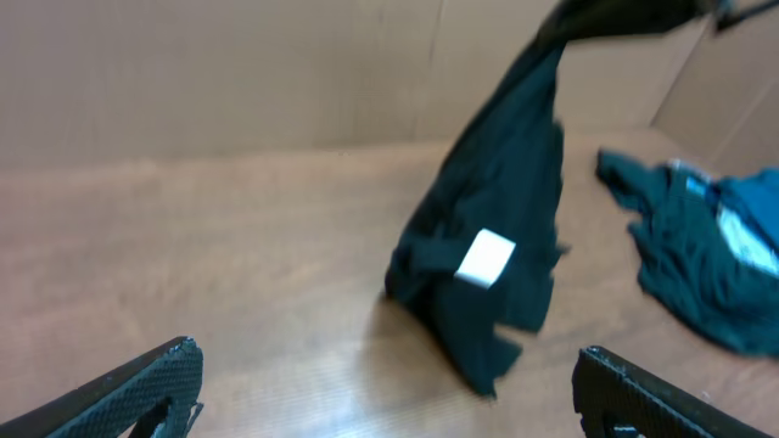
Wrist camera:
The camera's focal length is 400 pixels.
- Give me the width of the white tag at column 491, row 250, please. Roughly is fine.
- My estimate is 3 cm.
